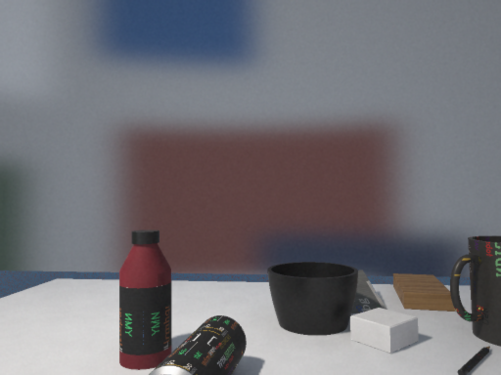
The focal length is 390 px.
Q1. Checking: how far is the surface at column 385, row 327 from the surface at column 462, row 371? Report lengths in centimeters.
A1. 8.5

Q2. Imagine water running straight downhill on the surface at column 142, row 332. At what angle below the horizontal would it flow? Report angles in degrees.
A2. 90

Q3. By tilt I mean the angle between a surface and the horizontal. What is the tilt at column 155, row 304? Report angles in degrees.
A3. 90

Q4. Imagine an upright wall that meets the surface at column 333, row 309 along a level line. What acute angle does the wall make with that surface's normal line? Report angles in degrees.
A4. 78

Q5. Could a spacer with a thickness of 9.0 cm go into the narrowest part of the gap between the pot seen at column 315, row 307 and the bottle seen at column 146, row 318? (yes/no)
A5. Yes

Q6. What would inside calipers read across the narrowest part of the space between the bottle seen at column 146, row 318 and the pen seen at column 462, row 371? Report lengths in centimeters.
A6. 29.3

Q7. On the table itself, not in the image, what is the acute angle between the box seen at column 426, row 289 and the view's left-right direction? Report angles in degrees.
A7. 76

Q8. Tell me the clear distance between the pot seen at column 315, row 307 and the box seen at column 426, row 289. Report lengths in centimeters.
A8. 10.9

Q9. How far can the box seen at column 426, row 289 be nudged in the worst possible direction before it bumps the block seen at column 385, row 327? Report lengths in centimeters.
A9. 11.6

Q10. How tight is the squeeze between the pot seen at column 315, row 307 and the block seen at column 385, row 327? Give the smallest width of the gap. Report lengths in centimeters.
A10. 1.7

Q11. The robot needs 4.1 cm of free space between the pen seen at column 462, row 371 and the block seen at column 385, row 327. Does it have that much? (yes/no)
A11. Yes

